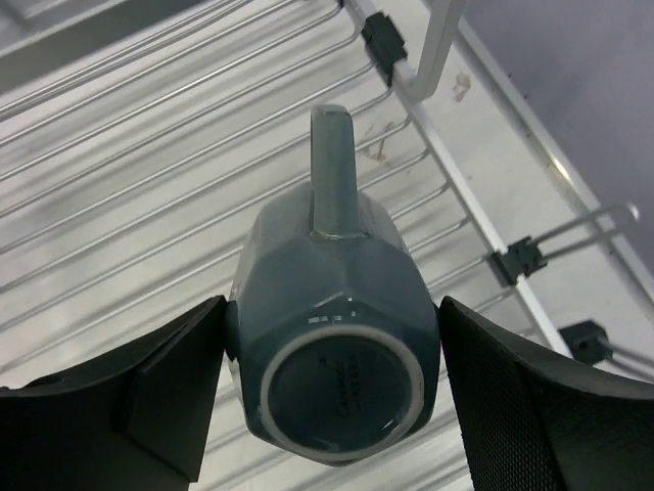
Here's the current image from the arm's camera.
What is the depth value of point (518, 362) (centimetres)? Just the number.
9
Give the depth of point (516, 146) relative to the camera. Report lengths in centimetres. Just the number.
29
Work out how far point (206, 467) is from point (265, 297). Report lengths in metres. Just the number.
0.21
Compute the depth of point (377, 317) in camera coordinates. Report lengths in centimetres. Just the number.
10
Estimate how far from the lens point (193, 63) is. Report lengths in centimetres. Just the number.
32
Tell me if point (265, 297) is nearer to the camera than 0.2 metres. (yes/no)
Yes
